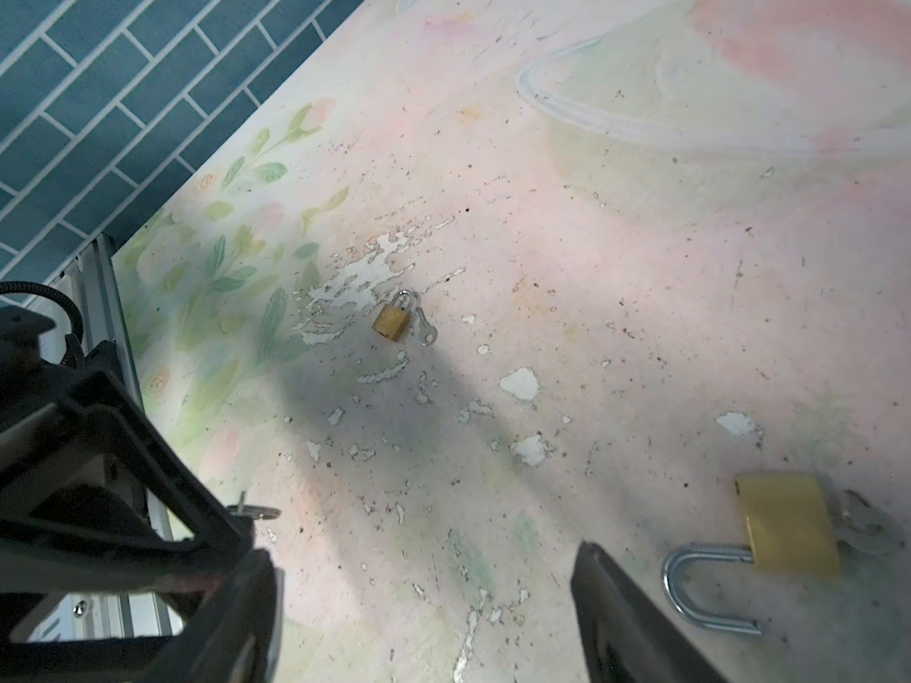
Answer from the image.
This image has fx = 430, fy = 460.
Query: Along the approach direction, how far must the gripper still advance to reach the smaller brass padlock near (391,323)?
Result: Approx. 8.0 in.
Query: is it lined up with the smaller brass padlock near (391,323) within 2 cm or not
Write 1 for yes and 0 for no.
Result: 0
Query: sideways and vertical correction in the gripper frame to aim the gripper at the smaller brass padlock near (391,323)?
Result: 0.6 in left and 1.9 in down.
